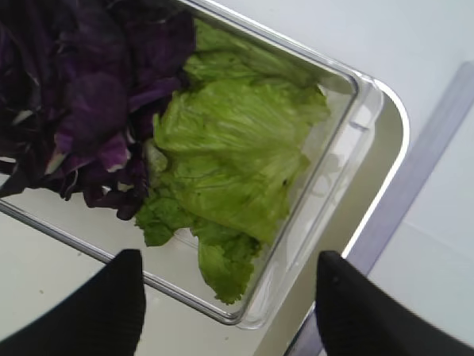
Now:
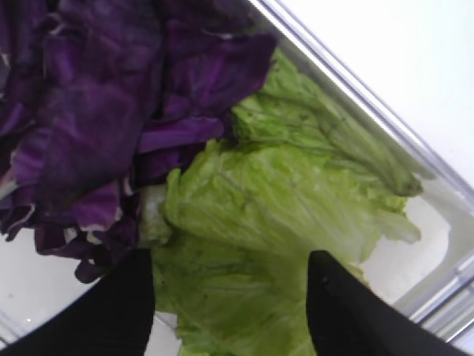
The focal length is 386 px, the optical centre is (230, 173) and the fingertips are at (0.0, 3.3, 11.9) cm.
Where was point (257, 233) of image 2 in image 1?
[217, 139]
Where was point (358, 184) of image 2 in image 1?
[278, 91]
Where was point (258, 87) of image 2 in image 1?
[193, 47]
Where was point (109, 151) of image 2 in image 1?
[110, 113]
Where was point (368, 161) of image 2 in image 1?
[278, 73]
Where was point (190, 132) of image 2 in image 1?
[159, 90]
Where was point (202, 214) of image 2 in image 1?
[179, 138]
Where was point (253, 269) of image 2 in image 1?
[227, 170]
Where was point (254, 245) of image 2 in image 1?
[218, 147]
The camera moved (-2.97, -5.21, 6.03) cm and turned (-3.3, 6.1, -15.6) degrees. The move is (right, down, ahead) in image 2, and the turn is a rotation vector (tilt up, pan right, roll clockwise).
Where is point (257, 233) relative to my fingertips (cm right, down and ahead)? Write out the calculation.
Same point in image 1: (217, 139)
Lens distortion: small
Corrected for the turn = (217, 139) rotated by (3.3, -6.1, 15.6) degrees = (189, 108)
Parallax in y = 108 − 233 = -125 px
Pixels from centre = 108 − 173 = -65 px
Depth = (focal length × move down − pixels from centre × move ahead) ÷ parallax = (386 × (-5.21) − (-65) × 6.03) ÷ (-125) = (-2011.06 − (-391.95)) ÷ (-125) = -1619.11 ÷ (-125) = 13.0 cm
Right of the camera = (x − centre x) × depth ÷ focal length = (257 − 230) × 13.0 ÷ 386 = 0.9 cm
Down from the camera = (y − centre y) × depth ÷ focal length = (233 − 173) × 13.0 ÷ 386 = 2.0 cm
Offset = (right, down, depth) − fingertips = (0.9, 2.0, 13.0) − (0.0, 3.3, 11.9) = (0.9, -1.3, 1.1) cm
Would the fingertips close on that exact spot? maybe
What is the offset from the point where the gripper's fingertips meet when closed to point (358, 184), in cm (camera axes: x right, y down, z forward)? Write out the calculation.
Same point in image 1: (278, 91)
Lens distortion: small
Corrected for the turn = (278, 91) rotated by (3.3, -6.1, 15.6) degrees = (261, 79)
Parallax in y = 79 − 184 = -105 px
Pixels from centre = 79 − 173 = -94 px
Depth = (focal length × move down − pixels from centre × move ahead) ÷ parallax = (386 × (-5.21) − (-94) × 6.03) ÷ (-105) = (-2011.06 − (-566.82)) ÷ (-105) = -1444.24 ÷ (-105) = 13.8 cm
Right of the camera = (x − centre x) × depth ÷ focal length = (358 − 230) × 13.8 ÷ 386 = 4.6 cm
Down from the camera = (y − centre y) × depth ÷ focal length = (184 − 173) × 13.8 ÷ 386 = 0.4 cm
Offset = (right, down, depth) − fingertips = (4.6, 0.4, 13.8) − (0.0, 3.3, 11.9) = (4.6, -2.9, 1.9) cm
Would the fingertips close on that exact spot? no
